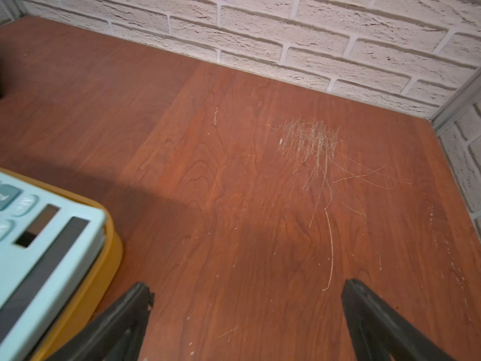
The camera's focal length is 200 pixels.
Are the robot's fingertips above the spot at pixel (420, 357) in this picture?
yes
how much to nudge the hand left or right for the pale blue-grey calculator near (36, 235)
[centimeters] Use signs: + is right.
-18.1
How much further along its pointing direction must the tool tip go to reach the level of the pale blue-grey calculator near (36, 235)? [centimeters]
6.9
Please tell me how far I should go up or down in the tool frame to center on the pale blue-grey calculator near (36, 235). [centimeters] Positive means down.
3.1
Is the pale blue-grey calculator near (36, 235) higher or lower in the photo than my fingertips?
higher
